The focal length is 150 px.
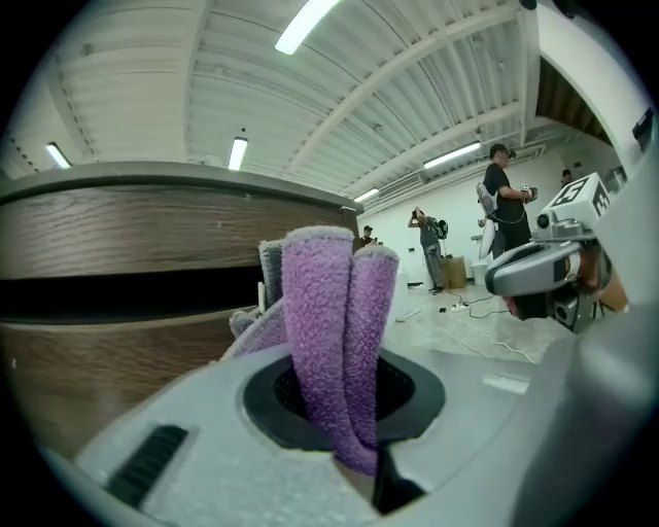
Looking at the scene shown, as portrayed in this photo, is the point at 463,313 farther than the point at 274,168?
No

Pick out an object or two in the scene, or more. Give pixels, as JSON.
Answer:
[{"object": "fuzzy purple cloth", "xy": [333, 330]}]

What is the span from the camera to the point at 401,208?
14.273 feet

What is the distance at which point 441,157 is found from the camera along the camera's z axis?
7.557 feet

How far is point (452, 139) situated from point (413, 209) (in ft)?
7.36

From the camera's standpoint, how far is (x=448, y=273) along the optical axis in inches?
112.59

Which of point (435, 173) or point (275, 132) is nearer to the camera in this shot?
point (275, 132)

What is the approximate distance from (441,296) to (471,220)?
7.182 feet

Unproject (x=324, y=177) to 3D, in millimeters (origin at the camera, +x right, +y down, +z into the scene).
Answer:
(-211, -1935, 3384)

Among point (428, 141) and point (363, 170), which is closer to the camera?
point (428, 141)

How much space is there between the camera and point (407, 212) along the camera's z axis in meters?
4.23

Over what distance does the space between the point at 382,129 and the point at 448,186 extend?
2468 mm

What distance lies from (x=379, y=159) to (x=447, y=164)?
188.0 cm

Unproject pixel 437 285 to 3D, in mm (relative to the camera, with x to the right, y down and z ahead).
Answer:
(2071, 513, 2776)

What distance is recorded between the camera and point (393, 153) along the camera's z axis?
2727mm

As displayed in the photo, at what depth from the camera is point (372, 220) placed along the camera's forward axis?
16.849ft

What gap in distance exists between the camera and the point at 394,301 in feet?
5.96

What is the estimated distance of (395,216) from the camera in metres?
4.50
